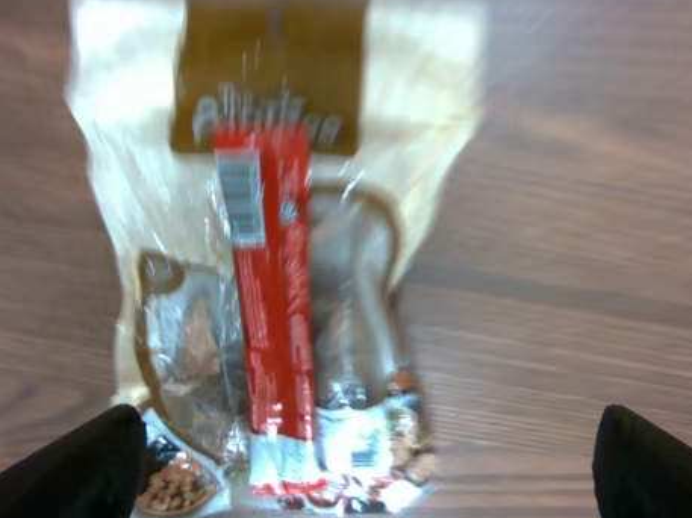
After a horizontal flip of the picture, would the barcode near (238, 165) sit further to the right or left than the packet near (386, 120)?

right

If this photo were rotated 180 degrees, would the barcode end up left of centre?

no

